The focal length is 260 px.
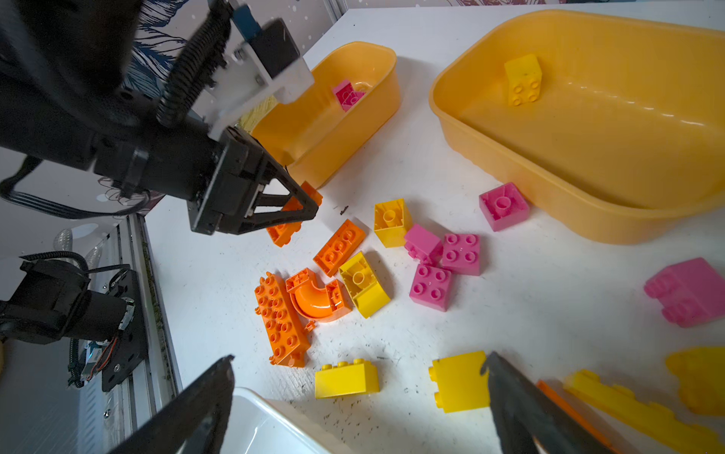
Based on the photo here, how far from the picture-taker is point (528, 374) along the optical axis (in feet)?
0.641

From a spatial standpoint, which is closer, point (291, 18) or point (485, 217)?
point (485, 217)

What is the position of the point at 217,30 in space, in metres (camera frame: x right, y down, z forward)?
(-0.087, -0.110, 0.151)

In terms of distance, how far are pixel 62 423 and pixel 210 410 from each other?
52.3cm

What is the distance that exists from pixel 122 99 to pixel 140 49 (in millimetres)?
549

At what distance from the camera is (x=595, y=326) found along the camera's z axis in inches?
7.56

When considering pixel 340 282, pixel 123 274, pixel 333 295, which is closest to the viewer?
pixel 333 295

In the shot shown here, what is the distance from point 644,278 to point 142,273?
68.6 centimetres

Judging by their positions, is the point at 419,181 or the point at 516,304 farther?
the point at 419,181

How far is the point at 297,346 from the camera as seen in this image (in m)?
0.262

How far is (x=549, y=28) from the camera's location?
10.75 inches

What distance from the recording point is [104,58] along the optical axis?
0.118 metres

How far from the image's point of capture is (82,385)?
15.34 inches

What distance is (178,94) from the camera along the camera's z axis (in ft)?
0.499

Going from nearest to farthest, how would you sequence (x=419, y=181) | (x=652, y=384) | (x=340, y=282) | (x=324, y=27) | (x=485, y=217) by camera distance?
(x=652, y=384), (x=485, y=217), (x=340, y=282), (x=419, y=181), (x=324, y=27)

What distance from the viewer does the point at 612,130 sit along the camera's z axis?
248mm

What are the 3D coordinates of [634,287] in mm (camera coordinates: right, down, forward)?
(205, 42, 193)

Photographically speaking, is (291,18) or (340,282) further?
(291,18)

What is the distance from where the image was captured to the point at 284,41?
0.568ft

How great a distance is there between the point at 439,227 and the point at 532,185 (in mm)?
94

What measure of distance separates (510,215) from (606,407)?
0.135 m

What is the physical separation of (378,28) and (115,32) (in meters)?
0.564

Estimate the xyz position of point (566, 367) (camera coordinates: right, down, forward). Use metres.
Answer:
(0.149, 0.096, 0.188)
